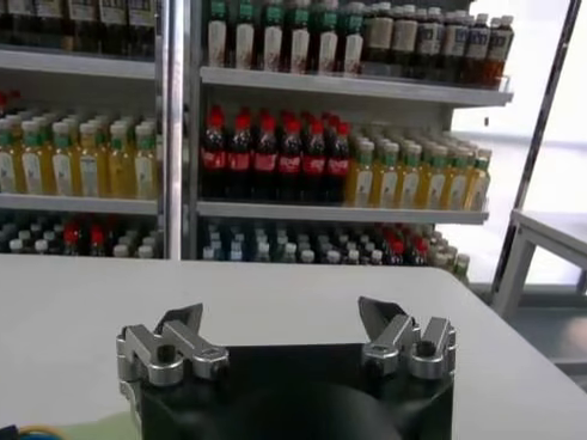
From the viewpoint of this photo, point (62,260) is 0.55 m away.
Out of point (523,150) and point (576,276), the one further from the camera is point (576,276).
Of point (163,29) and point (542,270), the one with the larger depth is point (542,270).
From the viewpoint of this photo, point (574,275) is 2.29 m away.
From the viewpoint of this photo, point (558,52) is 1.05 m away.
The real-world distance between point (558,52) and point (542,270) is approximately 1.56 m.
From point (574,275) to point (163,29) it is 2.46 m.
